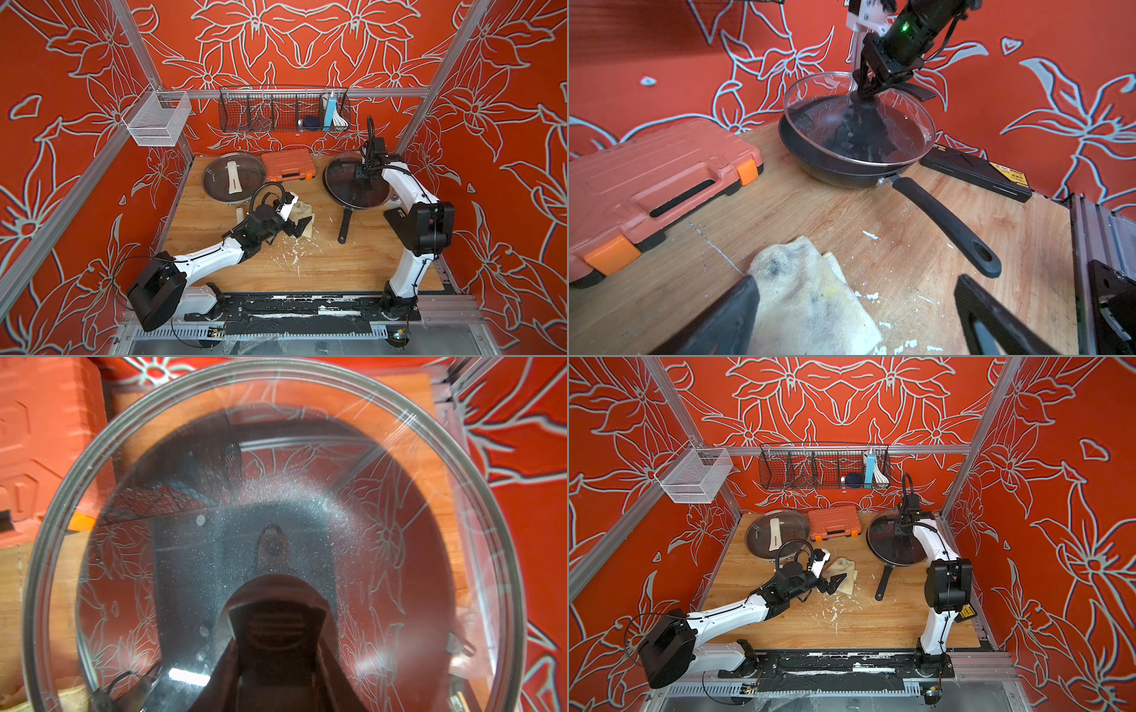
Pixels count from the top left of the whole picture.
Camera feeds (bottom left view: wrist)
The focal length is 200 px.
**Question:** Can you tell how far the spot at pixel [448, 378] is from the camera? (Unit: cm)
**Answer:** about 31 centimetres

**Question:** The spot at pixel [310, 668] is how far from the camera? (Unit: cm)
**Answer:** about 8 centimetres

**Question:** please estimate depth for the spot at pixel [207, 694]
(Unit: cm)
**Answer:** about 7 centimetres

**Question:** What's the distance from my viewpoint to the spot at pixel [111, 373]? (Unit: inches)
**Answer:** about 11 inches

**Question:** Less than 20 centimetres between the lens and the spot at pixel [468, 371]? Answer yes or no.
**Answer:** no

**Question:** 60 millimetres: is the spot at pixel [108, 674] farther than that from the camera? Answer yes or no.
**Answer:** yes

